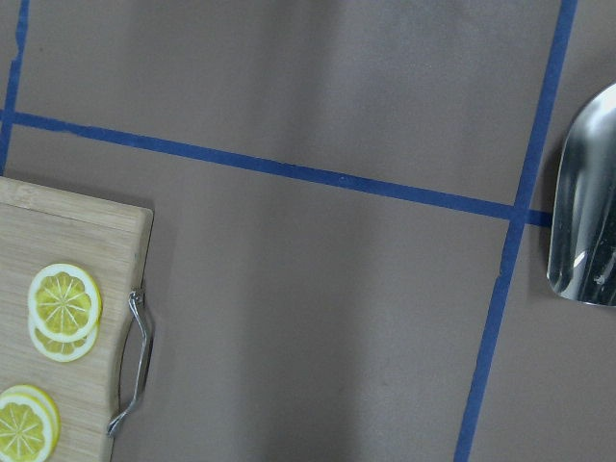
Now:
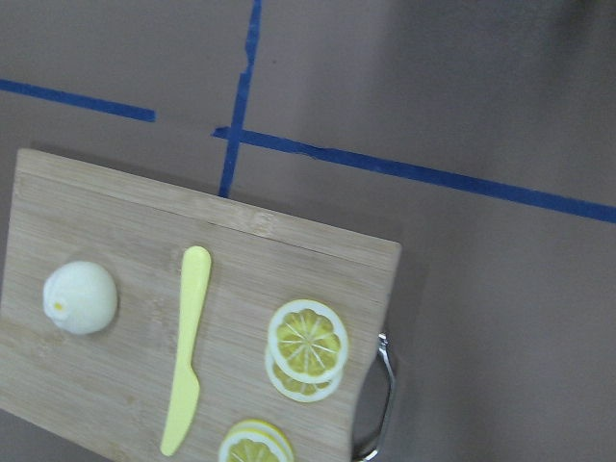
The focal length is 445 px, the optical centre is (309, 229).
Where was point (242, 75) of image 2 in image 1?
[13, 62]
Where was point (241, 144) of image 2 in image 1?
[13, 125]
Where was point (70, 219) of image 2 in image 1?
out of view
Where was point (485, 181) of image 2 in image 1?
[218, 152]
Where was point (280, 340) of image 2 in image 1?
[39, 303]
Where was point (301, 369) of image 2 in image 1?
[58, 329]
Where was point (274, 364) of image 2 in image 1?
[36, 327]
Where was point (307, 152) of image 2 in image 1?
[71, 130]
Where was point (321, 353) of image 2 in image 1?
[75, 313]
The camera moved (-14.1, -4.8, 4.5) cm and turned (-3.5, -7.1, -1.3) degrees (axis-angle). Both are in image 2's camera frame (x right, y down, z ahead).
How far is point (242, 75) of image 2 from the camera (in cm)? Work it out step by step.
Same point in image 1: (13, 62)
Lens distortion: small
With the camera's turn undone = (13, 62) rotated by (3.5, 7.1, 1.3) degrees = (85, 37)
Parallax in x = 85 - 242 = -157 px
Pixels from centre = 85 - 309 = -224 px
Depth = (focal length * move right - pixels from centre * move ahead) / parallax = (445 * (-14.1) - (-224) * 4.5) / (-157) = (-6274.5 - (-1008)) / (-157) = -5266.5 / (-157) = 33.5 cm
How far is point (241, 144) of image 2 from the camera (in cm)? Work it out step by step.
Same point in image 1: (13, 125)
Lens distortion: small
With the camera's turn undone = (13, 125) rotated by (3.5, 7.1, 1.3) degrees = (85, 98)
Parallax in x = 85 - 241 = -156 px
Pixels from centre = 85 - 309 = -224 px
Depth = (focal length * move right - pixels from centre * move ahead) / parallax = (445 * (-14.1) - (-224) * 4.5) / (-156) = (-6274.5 - (-1008)) / (-156) = -5266.5 / (-156) = 33.8 cm
